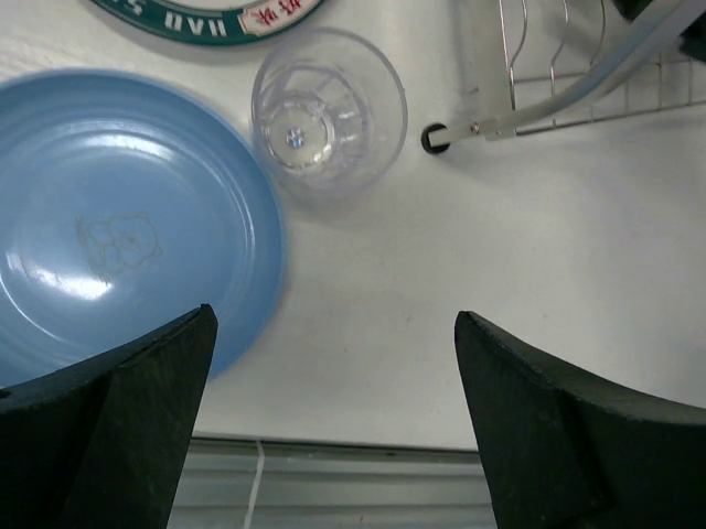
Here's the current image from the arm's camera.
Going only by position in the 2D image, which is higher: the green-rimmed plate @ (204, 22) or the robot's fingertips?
The green-rimmed plate @ (204, 22).
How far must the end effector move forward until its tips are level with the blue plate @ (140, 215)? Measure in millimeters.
115
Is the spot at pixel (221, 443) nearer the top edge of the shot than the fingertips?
Nope.
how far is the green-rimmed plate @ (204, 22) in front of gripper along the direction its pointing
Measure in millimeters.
199
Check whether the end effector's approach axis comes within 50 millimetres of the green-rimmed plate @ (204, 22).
Nope.
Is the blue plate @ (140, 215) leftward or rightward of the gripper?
left
